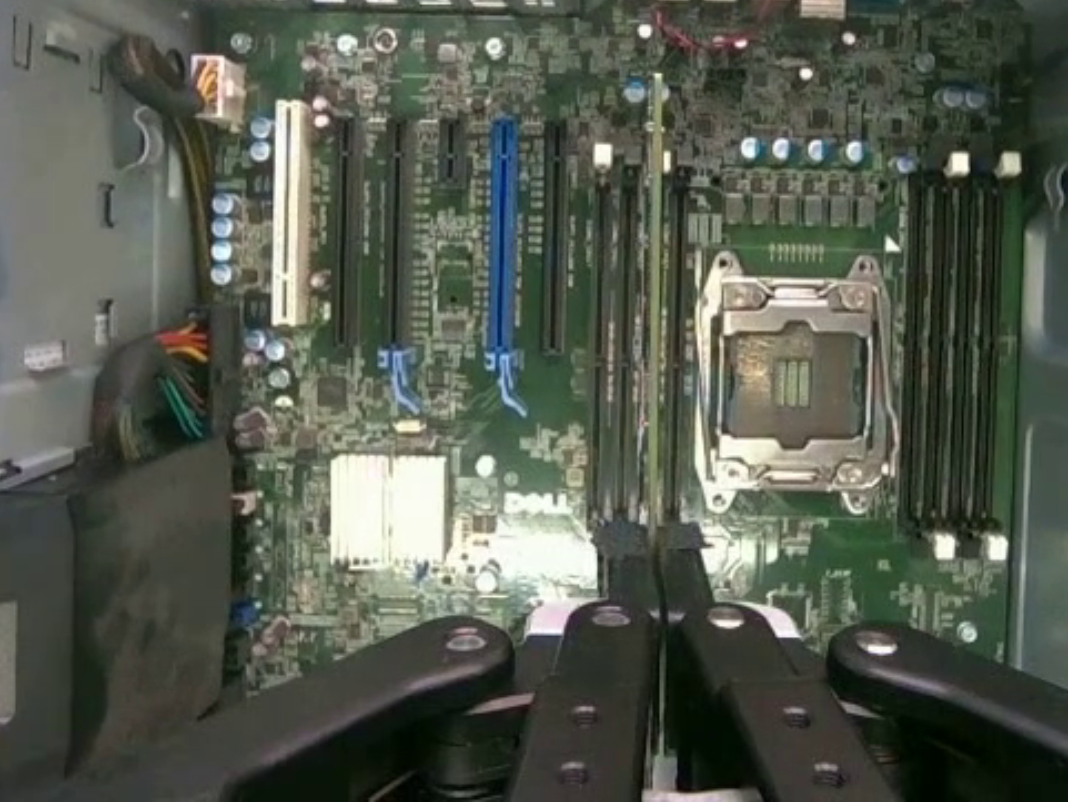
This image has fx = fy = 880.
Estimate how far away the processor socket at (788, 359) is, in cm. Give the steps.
Physical size: about 8.3 cm
Opposite edges: (785, 278), (793, 489)
Apparent size = sqrt((793 - 785)^2 + (489 - 278)^2) = 211 px
Depth = focal length * physical size / apparent size = 880 * 8.3 / 211 = 34.6 cm
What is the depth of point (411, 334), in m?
0.34
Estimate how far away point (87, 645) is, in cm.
23.7
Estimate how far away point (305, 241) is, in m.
0.34
